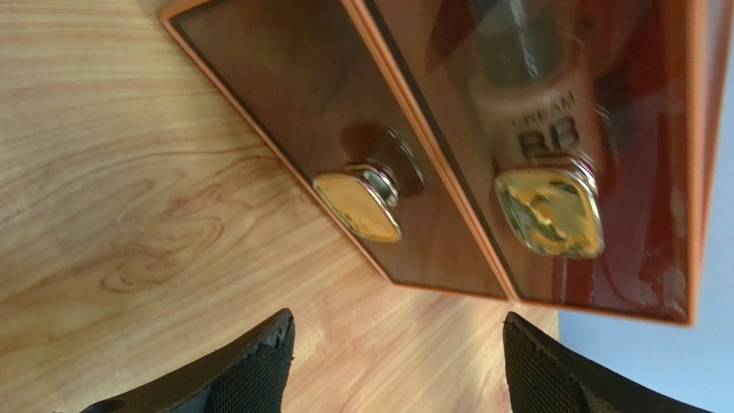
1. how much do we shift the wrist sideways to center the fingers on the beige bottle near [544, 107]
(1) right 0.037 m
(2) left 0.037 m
1
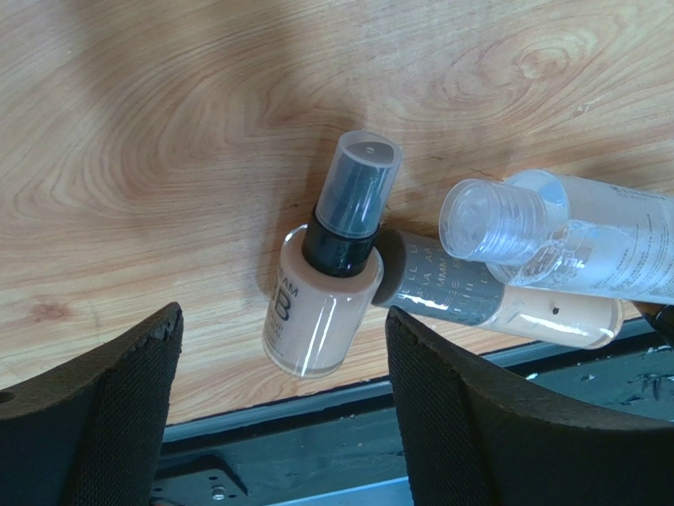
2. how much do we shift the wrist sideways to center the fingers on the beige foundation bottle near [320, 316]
Right 0.012 m
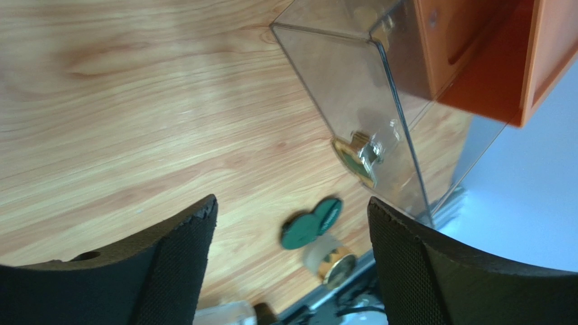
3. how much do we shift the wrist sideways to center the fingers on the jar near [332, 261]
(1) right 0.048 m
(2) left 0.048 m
1
